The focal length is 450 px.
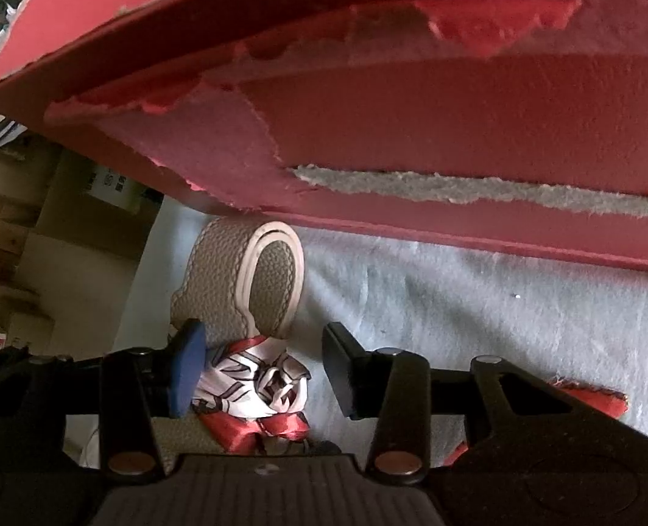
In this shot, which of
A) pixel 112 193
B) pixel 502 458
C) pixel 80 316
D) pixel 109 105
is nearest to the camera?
pixel 502 458

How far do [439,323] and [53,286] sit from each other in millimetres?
2025

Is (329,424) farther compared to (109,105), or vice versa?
(329,424)

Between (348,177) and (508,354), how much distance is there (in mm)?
81

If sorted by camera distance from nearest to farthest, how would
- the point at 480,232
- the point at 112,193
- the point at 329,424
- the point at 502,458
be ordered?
the point at 502,458
the point at 480,232
the point at 329,424
the point at 112,193

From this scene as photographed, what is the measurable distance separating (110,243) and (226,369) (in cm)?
128.4

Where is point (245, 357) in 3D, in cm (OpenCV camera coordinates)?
(-2.7, 3.3, 15.4)

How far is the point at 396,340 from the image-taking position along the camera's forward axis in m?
0.162

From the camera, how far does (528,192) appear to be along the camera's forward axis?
86mm

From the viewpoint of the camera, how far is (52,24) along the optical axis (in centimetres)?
13.8

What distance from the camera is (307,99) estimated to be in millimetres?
72

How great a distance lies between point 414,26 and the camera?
0.140ft

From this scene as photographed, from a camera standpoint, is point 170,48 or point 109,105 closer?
point 170,48

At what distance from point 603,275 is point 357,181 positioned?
0.088 metres

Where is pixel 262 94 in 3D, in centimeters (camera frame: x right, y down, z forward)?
(-1.0, -2.9, 7.4)

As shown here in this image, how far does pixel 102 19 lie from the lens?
15.6 centimetres

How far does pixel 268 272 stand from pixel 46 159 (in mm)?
1074

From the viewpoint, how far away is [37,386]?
0.234ft

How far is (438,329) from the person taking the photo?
0.506 ft

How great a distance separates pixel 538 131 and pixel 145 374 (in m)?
0.090

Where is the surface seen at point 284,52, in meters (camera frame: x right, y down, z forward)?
(-0.005, -0.027, 0.055)

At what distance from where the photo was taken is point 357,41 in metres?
0.049

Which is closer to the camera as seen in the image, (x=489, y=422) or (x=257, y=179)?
(x=489, y=422)
